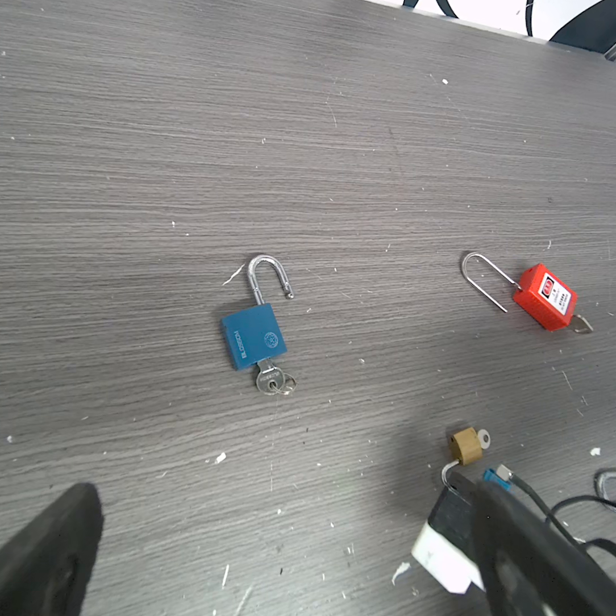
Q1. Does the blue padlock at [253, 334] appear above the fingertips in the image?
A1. yes

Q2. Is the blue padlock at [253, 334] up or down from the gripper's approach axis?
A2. down

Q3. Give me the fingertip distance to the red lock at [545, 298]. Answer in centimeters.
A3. 34.9 centimeters

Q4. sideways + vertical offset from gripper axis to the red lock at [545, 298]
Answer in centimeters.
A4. right by 24.2 centimeters and down by 7.4 centimeters

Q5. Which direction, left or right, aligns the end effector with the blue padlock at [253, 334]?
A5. left

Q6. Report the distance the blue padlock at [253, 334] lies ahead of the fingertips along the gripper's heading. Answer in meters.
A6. 0.156 meters

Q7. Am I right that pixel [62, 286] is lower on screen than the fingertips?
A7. no

